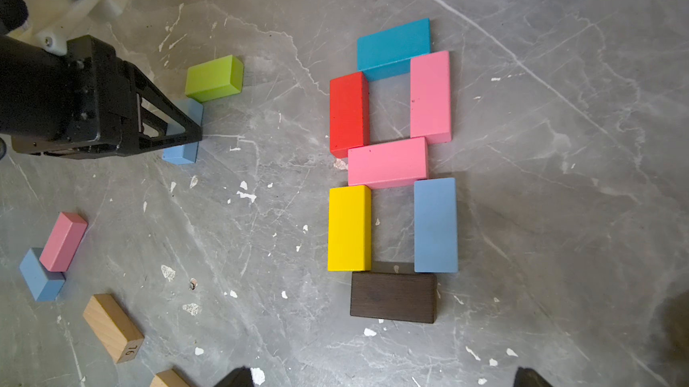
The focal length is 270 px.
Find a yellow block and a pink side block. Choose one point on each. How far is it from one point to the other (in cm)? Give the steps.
Yellow block: pixel (351, 198), depth ≈ 20.3 cm
Pink side block: pixel (431, 85), depth ≈ 19.7 cm
Difference in the image plane ≈ 9.6 cm
Depth difference = 20.3 - 19.7 = 0.6 cm
Straight-line distance = √(difference in the image plane² + depth difference²) = √(9.6² + 0.6²) = 9.6 cm
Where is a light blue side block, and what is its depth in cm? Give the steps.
Location: (388, 48)
Edges: (357, 62), (430, 41)
Span in the image = √((430 - 357)² + (62 - 41)²) = 76 px
Actual span ≈ 5.8 cm
Distance = focal length × actual span / span in the image = 270 × 5.8 / 76 = 20.6 cm
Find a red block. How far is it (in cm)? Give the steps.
Location: (348, 98)
Edges: (349, 74), (349, 148)
Span in the image = 148 - 74 = 74 px
Actual span ≈ 5.8 cm
Distance = focal length × actual span / span in the image = 270 × 5.8 / 74 = 21.2 cm
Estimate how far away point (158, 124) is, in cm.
25.0
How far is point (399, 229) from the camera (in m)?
0.205
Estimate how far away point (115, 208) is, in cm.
30.5
